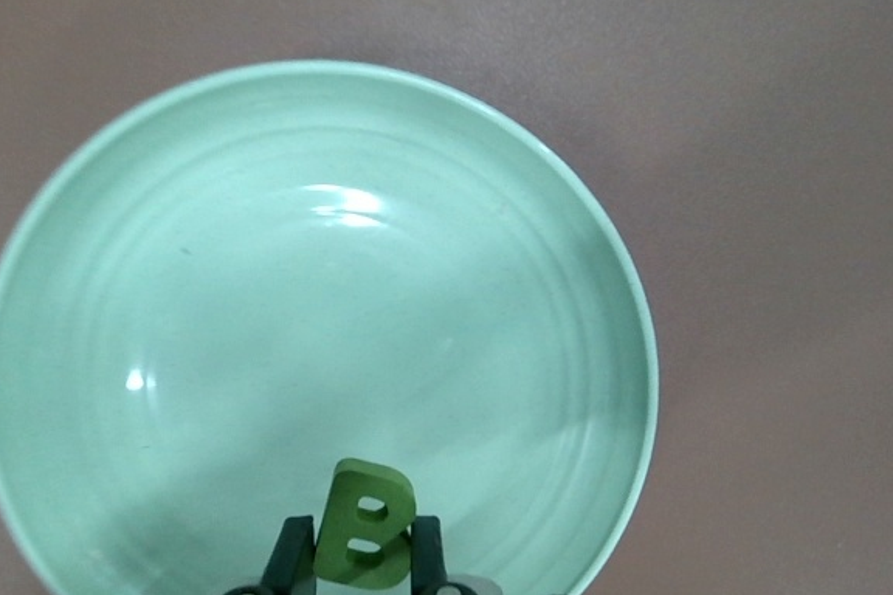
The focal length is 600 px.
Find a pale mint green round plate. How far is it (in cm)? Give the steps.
Pixel: (298, 267)
Edges: (307, 62), (319, 514)
Size in pixels = √((319 − 307)² + (514 − 62)²) = 452 px
Physical size ≈ 14.0 cm
Distance from the camera = focal length × physical size / size in pixels = 600 × 14.0 / 452 = 18.6 cm
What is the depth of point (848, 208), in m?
0.20
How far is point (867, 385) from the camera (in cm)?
20.8
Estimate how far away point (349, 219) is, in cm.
18.6
